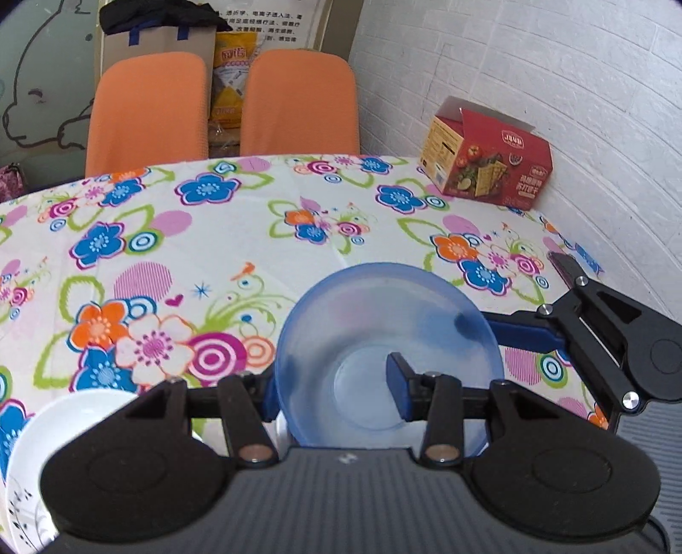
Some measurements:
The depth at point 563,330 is 11.5 centimeters.
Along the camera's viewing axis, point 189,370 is 21.5 centimeters out.
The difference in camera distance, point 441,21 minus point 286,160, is 17.2 centimeters.
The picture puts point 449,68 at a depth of 69.8 centimeters.
